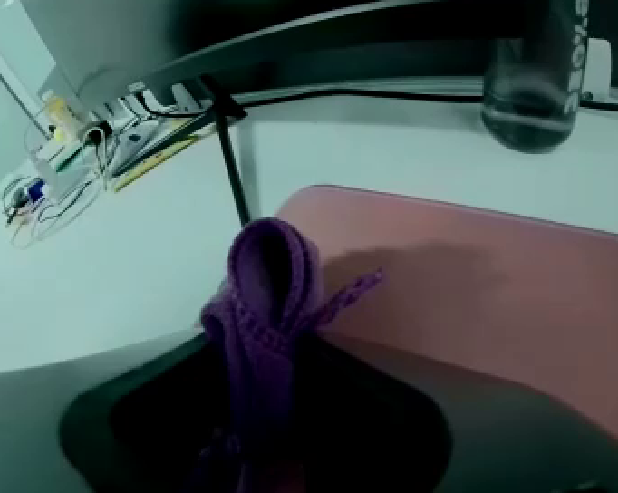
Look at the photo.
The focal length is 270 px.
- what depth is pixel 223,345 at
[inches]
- Around 3.3 inches
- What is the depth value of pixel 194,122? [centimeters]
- Around 31.1 centimeters
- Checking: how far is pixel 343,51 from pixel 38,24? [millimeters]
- Around 488 millimeters
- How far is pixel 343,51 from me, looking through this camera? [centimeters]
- Around 25.5 centimeters
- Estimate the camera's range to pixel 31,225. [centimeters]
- Around 37.4 centimeters
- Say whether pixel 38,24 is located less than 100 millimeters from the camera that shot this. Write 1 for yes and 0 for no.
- 0
